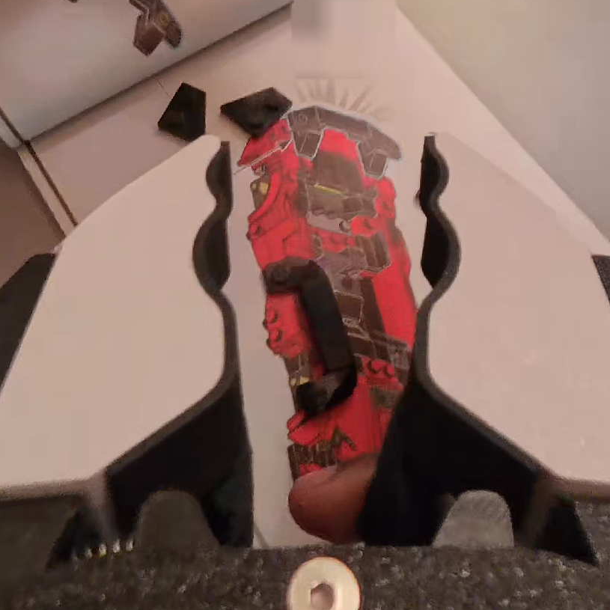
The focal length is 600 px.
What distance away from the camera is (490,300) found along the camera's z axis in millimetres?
85

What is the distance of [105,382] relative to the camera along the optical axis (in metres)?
0.077

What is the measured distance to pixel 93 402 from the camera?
2.96 inches

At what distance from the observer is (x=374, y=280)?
17.0cm

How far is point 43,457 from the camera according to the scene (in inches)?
2.77

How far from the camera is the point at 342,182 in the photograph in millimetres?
175

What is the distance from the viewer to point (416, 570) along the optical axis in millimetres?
57

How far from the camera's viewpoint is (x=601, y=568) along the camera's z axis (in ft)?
0.200
